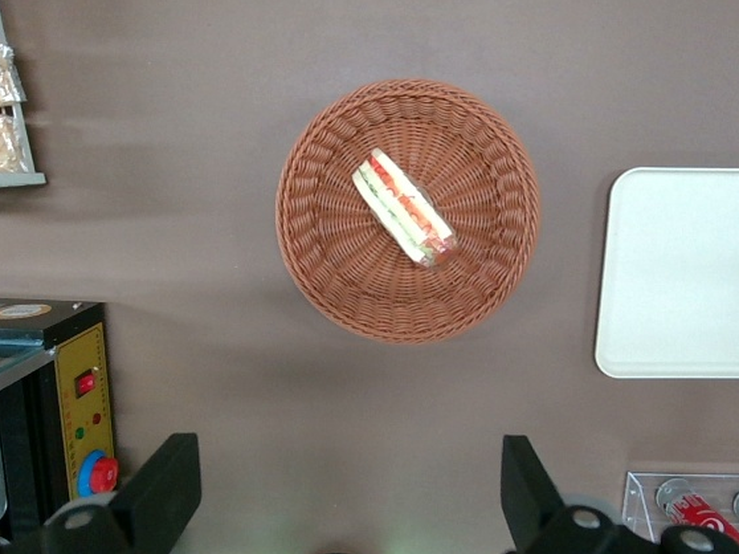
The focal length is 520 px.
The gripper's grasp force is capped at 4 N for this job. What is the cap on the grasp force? 4 N
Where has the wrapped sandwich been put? The sandwich is lying in the round basket.
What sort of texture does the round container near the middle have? It has a woven, wicker-like texture.
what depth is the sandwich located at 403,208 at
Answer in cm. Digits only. 52.7
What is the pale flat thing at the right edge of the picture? A white rectangular tray.
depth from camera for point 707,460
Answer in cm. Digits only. 67.4
